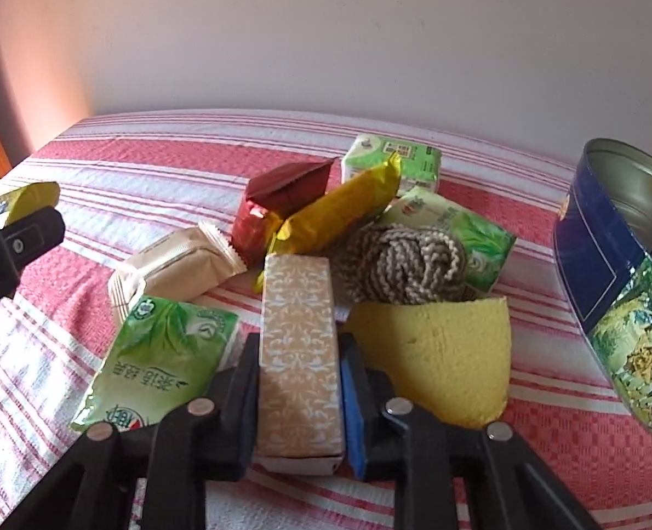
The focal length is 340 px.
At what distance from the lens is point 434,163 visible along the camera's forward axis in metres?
0.215

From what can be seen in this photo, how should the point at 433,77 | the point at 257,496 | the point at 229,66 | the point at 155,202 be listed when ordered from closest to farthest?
the point at 257,496 < the point at 155,202 < the point at 433,77 < the point at 229,66

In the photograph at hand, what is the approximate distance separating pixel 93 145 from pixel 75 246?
20.9 cm

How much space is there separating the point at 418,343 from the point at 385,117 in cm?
28.3

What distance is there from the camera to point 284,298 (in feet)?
0.387

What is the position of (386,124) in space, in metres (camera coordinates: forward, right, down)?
(0.333, 0.067, -0.149)

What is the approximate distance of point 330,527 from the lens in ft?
0.328

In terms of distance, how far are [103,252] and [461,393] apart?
22.5 centimetres

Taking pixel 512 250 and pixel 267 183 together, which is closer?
pixel 267 183

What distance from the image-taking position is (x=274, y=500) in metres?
0.108

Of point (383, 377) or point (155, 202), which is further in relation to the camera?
point (155, 202)

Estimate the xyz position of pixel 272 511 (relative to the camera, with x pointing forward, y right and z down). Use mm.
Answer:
(104, -19, 96)

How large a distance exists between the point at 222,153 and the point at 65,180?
0.178m

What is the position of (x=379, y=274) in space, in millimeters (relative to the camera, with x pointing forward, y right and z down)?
(137, 22, 4)

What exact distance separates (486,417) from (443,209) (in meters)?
0.112

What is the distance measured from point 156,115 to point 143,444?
0.434m

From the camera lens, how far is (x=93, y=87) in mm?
396

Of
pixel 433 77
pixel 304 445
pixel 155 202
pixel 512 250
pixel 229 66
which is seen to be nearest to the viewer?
pixel 304 445

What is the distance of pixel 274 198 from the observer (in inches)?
5.86

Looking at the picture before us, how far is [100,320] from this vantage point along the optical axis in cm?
16.6

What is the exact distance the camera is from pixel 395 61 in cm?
28.4

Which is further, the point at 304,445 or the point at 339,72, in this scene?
the point at 339,72

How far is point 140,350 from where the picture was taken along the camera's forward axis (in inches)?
4.57
